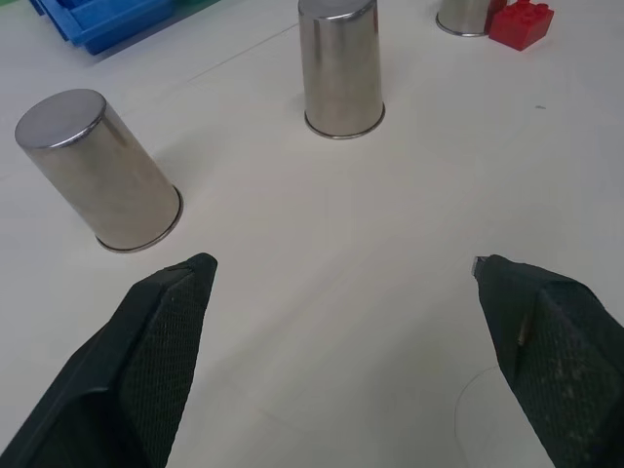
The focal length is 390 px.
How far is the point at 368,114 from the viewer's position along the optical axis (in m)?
0.26

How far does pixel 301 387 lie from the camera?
18.0 cm

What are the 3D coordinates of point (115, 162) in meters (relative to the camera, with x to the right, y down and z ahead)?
(-0.103, -0.038, 0.201)

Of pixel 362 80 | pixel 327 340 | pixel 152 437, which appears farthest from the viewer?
pixel 362 80

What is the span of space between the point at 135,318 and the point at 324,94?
0.21 metres

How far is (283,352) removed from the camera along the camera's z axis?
0.19 metres

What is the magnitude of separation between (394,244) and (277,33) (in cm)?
25.8

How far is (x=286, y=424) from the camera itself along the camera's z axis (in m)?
0.17

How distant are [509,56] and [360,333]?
0.25 m

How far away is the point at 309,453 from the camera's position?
0.16 metres

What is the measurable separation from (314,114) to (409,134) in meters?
0.07

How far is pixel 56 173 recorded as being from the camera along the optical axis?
18.9 cm

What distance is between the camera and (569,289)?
71 millimetres

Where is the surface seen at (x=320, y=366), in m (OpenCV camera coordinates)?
(0.004, 0.063, 0.185)

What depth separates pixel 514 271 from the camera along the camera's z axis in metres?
0.08

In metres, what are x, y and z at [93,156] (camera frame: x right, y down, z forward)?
(-0.108, -0.039, 0.190)

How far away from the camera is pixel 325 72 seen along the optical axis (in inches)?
9.21

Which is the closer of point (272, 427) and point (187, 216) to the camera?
point (272, 427)

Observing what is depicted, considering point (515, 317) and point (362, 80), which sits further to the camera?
point (362, 80)

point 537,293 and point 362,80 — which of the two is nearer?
point 537,293

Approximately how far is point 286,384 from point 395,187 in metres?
0.13

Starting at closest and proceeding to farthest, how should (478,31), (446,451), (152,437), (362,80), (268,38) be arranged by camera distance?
(152,437)
(446,451)
(362,80)
(478,31)
(268,38)

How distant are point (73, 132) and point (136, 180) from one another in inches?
1.66
